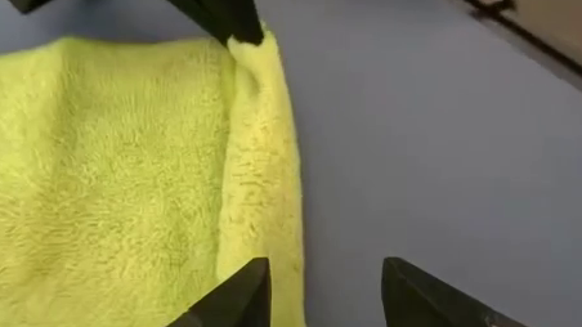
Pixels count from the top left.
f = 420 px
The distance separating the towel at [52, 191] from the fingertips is 0.133 metres.
